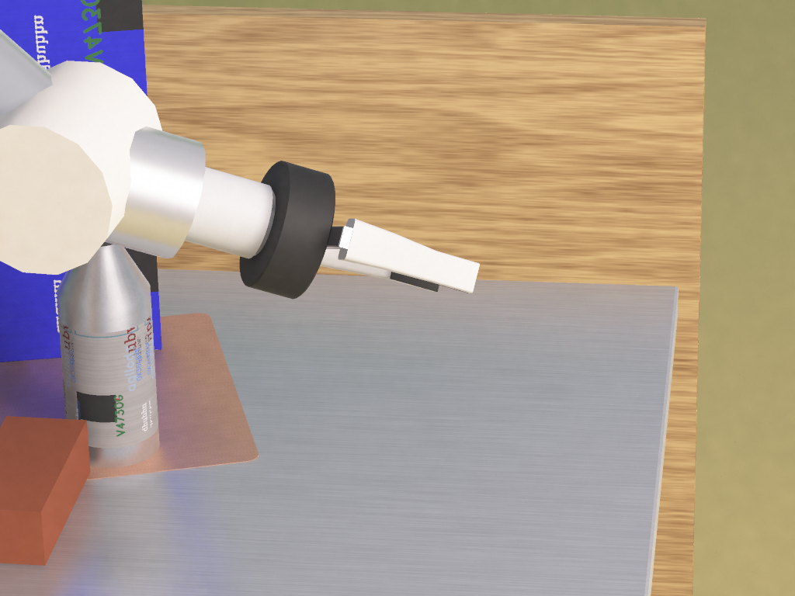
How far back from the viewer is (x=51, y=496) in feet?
6.64

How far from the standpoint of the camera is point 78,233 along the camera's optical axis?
1675mm

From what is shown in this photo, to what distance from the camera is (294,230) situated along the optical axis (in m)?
1.72

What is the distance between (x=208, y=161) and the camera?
2616 millimetres

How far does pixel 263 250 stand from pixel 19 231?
138 mm

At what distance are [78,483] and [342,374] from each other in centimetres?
24.3

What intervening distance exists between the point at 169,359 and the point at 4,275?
0.435 ft

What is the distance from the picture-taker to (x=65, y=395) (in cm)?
212.9

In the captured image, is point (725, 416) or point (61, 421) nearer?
point (61, 421)

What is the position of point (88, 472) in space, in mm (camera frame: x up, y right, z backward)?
(-117, -206, -2120)

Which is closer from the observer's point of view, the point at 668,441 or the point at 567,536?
the point at 567,536

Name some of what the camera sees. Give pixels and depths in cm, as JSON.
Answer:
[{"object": "block", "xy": [39, 483], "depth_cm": 203.1}]

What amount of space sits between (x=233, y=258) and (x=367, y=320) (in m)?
0.34

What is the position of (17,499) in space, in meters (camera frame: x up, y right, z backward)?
(-0.128, -0.241, -2.013)

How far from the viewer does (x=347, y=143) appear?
2.59 meters

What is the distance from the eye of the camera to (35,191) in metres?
1.67

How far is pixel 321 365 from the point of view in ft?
7.42
